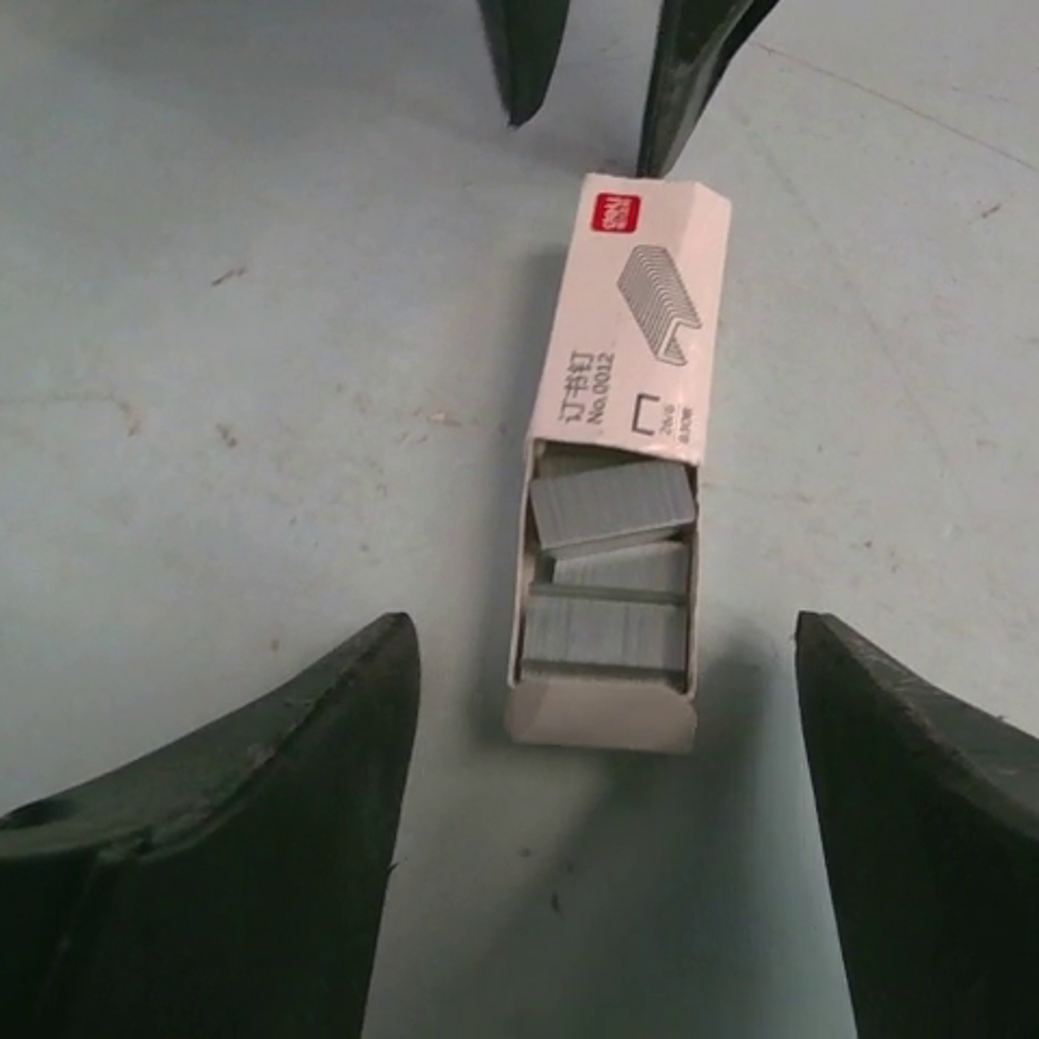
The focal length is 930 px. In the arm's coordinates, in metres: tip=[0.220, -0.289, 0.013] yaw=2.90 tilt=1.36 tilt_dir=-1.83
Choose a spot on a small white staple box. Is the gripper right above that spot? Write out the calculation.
Small white staple box: pixel (609, 529)
Where the gripper would land: (607, 633)
Gap right in the image ~ -0.001 m
Gap up in the image ~ 0.015 m
Image right, in the arm's axes = (cos(yaw), sin(yaw)) = (cos(2.90), sin(2.90)) = (-0.971, 0.239)
Image up, in the arm's axes = (-sin(yaw), cos(yaw)) = (-0.239, -0.971)
Move = gap right * image right + gap up * image up = -0.001 * (-0.971, 0.239) + 0.015 * (-0.239, -0.971) = (-0.003, -0.015) m
Target = tip + move = (0.220, -0.289) + (-0.003, -0.015) = (0.217, -0.304) m
Length of the move = sqrt((-0.003)**2 + (-0.015)**2) = 0.015 m
Lined up (within 0.02 m)? 0.015 < 0.02, so yes
